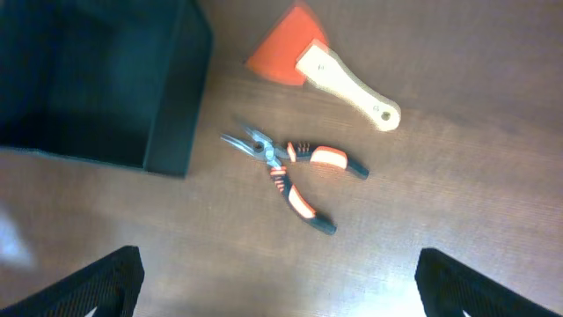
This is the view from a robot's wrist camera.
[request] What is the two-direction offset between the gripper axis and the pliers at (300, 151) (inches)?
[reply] 0.9 in right / 2.0 in down
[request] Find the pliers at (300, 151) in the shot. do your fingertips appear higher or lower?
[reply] lower
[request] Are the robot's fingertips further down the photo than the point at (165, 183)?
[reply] yes
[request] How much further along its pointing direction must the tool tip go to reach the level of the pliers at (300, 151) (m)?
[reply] 0.212 m
